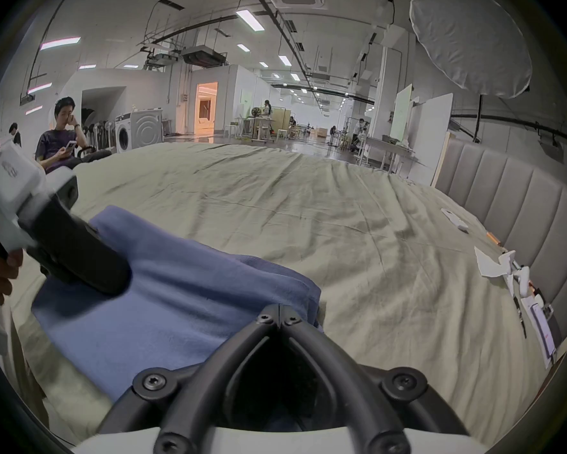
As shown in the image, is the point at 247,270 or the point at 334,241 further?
the point at 334,241

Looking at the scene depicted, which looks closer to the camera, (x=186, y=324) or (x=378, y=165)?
(x=186, y=324)

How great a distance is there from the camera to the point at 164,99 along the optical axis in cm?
510.8

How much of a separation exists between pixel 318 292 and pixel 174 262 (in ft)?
0.443

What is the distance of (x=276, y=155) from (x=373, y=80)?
769.2 cm

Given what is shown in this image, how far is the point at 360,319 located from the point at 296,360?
102mm

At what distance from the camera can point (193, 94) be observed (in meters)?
5.554

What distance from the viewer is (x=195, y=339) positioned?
4.31 inches

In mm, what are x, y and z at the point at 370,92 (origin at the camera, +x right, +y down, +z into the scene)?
(3441, -5323, 5416)

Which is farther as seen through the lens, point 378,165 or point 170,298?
point 378,165

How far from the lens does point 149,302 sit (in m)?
0.126

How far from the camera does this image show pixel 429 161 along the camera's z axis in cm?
208.5

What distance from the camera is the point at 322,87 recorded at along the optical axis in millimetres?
5974

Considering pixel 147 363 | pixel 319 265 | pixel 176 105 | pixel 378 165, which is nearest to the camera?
pixel 147 363

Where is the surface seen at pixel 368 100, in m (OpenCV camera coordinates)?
(3.326, -4.974, 5.526)

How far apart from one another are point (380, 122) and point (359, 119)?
1635mm

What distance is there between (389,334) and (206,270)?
175 millimetres

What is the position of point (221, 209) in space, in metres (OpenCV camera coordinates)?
(-0.099, -0.027, 0.278)

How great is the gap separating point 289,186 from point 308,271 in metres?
0.266

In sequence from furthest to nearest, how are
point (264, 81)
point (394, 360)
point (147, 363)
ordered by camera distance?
point (264, 81) > point (394, 360) > point (147, 363)

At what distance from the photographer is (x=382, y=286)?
0.184 m

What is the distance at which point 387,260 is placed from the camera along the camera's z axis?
0.744 ft

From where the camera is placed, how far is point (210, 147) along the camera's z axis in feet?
2.718
